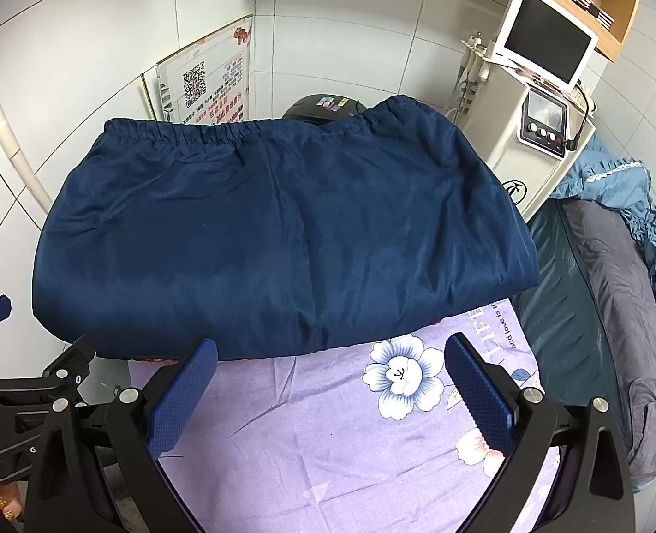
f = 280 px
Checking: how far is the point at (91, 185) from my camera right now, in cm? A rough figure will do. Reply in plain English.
The point at (91, 185) appears at a camera distance of 22cm.
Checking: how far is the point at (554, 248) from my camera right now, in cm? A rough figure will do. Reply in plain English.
The point at (554, 248) appears at a camera distance of 98cm.
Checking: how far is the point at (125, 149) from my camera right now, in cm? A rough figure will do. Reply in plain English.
The point at (125, 149) appears at a camera distance of 24cm.
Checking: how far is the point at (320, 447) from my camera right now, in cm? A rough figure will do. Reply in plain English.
The point at (320, 447) appears at a camera distance of 33cm.
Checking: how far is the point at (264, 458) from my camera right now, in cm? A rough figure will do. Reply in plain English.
The point at (264, 458) appears at a camera distance of 31cm.
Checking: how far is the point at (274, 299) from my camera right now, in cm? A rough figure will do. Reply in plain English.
The point at (274, 299) appears at a camera distance of 21cm.
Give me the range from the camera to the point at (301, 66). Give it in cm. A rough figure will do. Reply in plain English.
The distance from the camera to the point at (301, 66) is 107cm.
